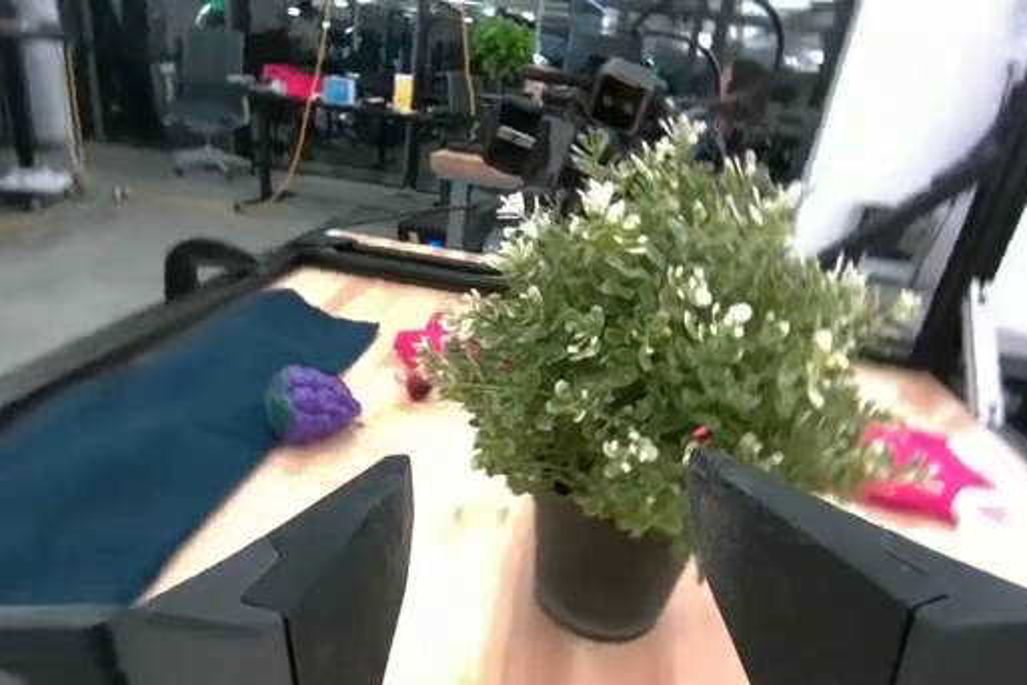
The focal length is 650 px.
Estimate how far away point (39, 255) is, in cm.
321.7
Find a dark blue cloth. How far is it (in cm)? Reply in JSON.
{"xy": [51, 523], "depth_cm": 32.2}
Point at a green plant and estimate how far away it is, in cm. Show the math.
Location: (669, 337)
Endpoints: (507, 236), (852, 491)
Size in pixels = √((852 - 507)² + (491 - 236)²) = 429 px
True size ≈ 15.1 cm
Distance = focal length × true size / size in pixels = 650 × 15.1 / 429 = 22.9 cm
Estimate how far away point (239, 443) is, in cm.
40.3
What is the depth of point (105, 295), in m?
2.873
